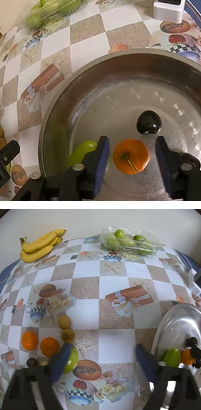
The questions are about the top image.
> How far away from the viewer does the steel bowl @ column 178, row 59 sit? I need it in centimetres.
That's 13.8 centimetres.
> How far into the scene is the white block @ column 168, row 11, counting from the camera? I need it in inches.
It's 6.9 inches away.
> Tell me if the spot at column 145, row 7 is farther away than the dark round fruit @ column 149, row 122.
Yes.
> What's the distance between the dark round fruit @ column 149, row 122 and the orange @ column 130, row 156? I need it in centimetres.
~4.0 centimetres
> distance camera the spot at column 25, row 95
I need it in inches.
The spot at column 25, row 95 sits about 9.8 inches away.
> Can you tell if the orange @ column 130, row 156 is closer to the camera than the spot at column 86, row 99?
Yes.
